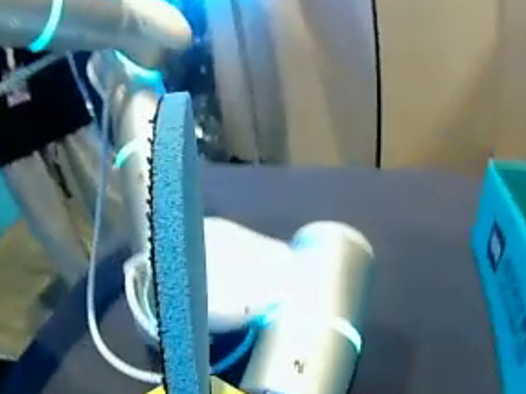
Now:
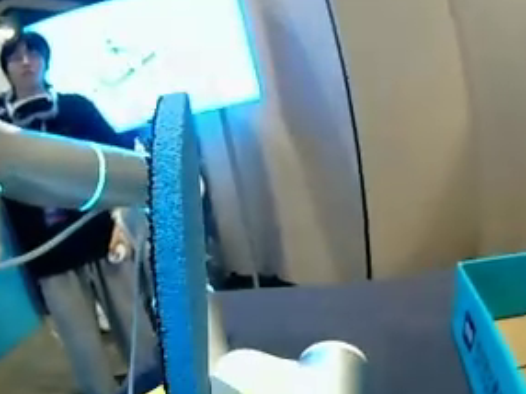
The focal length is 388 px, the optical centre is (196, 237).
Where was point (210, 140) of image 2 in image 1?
[217, 14]
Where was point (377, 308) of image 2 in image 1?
[387, 200]
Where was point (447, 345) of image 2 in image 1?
[466, 255]
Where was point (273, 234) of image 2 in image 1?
[277, 115]
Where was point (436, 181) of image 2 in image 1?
[458, 88]
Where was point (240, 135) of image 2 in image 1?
[249, 10]
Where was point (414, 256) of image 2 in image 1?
[426, 162]
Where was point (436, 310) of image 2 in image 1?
[454, 214]
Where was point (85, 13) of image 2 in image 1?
out of view
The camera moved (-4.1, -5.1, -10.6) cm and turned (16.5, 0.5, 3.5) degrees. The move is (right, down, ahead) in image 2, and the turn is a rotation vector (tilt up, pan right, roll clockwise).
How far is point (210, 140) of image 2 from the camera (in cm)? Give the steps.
In image 1: (217, 14)
Lens distortion: too large to triangulate
Depth by eye ≈ 217.0 cm
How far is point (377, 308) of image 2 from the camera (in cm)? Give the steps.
In image 1: (387, 200)
Lens distortion: too large to triangulate
Depth by eye ≈ 75.4 cm
